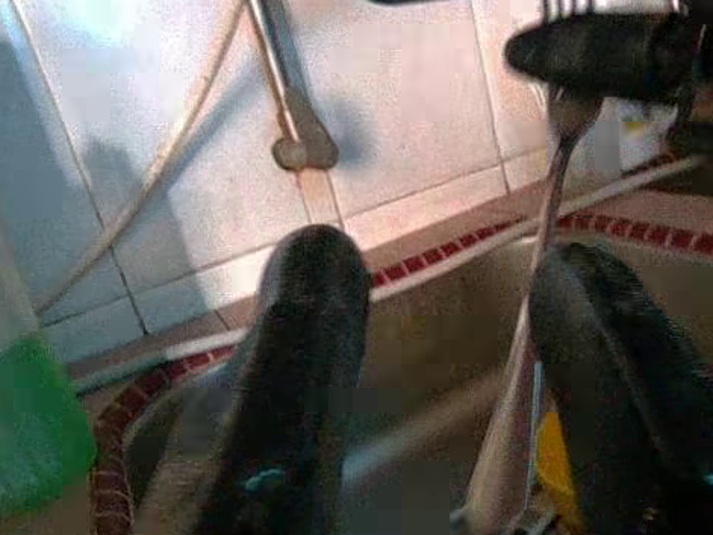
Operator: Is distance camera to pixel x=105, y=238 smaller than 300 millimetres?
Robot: No
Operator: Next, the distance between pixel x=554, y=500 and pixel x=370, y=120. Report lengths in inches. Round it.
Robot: Around 14 inches
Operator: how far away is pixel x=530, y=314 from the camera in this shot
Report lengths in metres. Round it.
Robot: Around 0.11 metres
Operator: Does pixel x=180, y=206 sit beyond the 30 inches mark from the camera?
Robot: No
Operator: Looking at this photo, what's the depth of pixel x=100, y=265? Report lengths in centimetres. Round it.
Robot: Around 49 centimetres
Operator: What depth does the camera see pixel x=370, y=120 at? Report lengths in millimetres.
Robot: Around 561 millimetres
